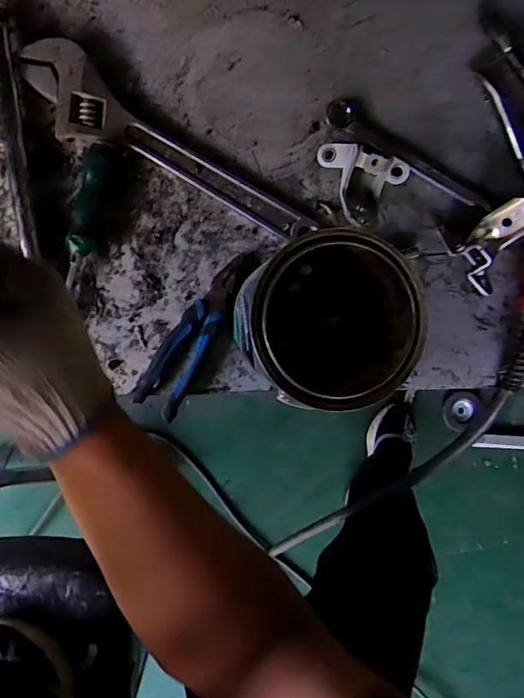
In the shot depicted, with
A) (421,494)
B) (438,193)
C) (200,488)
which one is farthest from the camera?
(421,494)

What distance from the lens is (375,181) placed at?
58.0 centimetres

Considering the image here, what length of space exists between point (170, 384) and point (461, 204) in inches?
16.23

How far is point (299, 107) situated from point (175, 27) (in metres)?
0.16

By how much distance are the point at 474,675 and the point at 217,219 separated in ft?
4.62

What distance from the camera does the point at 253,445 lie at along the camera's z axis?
3.590 feet

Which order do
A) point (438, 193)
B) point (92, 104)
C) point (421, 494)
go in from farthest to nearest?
point (421, 494) > point (438, 193) > point (92, 104)

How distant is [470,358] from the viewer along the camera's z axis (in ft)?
2.05

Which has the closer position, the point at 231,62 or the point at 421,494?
the point at 231,62

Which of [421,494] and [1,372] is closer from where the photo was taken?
[1,372]

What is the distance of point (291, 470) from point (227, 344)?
1.988 ft

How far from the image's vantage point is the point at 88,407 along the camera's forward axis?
0.902ft

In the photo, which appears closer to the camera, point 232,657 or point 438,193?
point 232,657

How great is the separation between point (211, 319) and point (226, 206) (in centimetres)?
13.0

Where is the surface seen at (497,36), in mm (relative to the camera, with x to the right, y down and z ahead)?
(274, -365, 588)

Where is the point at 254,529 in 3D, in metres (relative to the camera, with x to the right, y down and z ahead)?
(-0.016, 0.401, 1.120)

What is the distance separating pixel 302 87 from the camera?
58.0cm

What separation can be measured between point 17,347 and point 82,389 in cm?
4.2

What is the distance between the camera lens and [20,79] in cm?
52.4

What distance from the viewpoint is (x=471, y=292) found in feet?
2.06

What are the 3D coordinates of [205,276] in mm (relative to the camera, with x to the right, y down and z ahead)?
(-63, -81, 567)

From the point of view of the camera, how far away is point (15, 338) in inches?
9.70

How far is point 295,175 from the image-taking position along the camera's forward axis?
0.58 m
